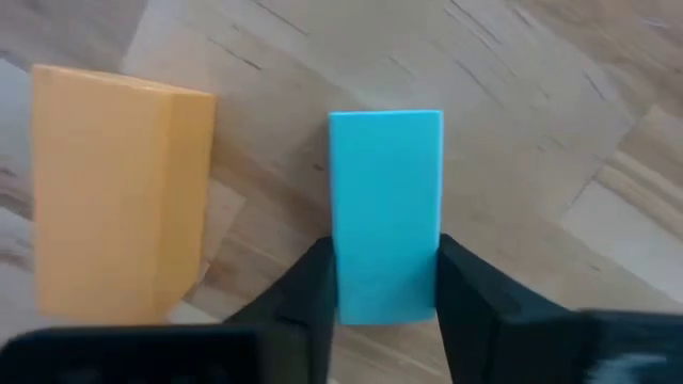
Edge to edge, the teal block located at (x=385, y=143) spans 28 mm.
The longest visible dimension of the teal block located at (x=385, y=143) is 58 mm.
